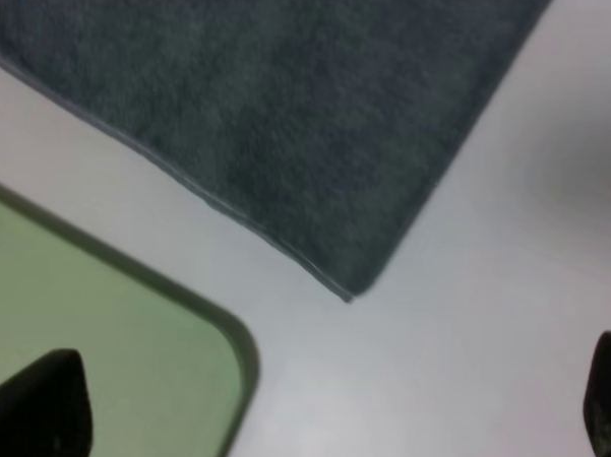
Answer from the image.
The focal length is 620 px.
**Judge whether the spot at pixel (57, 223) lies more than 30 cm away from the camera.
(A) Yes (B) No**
(A) Yes

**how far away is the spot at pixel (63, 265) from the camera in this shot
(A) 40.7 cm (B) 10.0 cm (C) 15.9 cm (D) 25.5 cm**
(A) 40.7 cm

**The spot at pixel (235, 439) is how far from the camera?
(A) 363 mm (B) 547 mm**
(A) 363 mm

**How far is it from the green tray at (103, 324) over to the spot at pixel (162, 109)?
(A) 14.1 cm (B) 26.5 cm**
(A) 14.1 cm

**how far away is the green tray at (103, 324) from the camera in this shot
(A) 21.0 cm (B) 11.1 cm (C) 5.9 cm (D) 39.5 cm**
(D) 39.5 cm

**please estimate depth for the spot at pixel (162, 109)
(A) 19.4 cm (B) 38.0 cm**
(B) 38.0 cm

